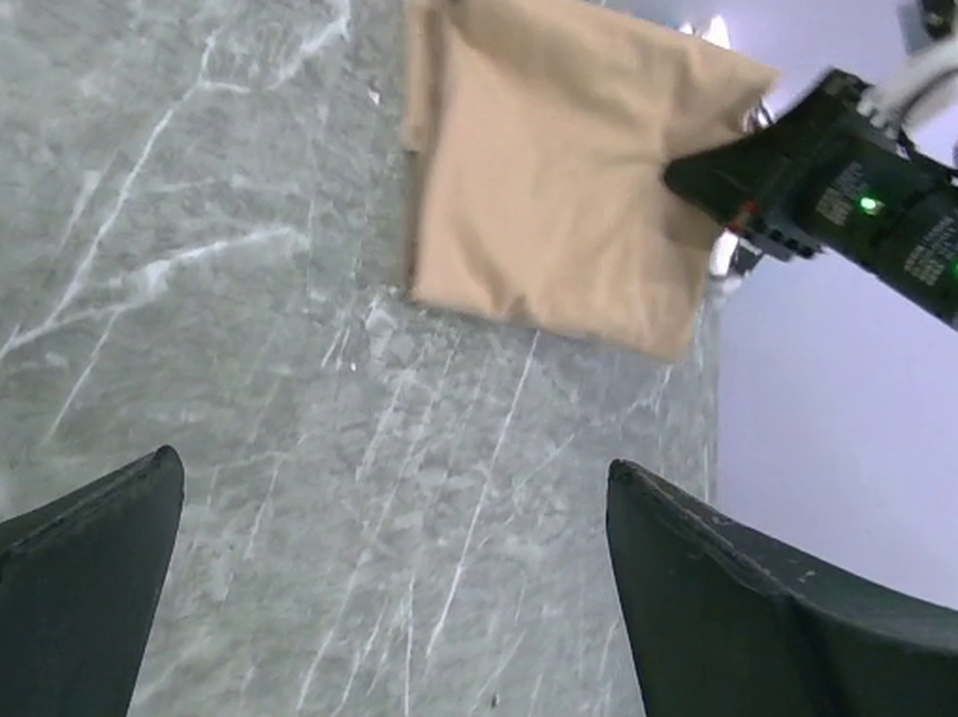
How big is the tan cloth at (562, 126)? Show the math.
Actual span ≈ 20.3 cm
Edge pixels: (501, 319), (601, 7)
Span in the image = √((601 - 501)² + (319 - 7)²) = 328 px
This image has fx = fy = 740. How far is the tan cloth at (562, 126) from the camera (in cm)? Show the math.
Depth = focal length × actual span / span in the image = 740 × 20.3 / 328 = 45.8 cm
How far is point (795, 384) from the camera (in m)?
0.832
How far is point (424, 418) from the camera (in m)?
0.439
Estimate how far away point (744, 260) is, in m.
0.803
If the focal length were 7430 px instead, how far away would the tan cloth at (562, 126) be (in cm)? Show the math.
Depth = focal length × actual span / span in the image = 7430 × 20.3 / 328 = 459.8 cm
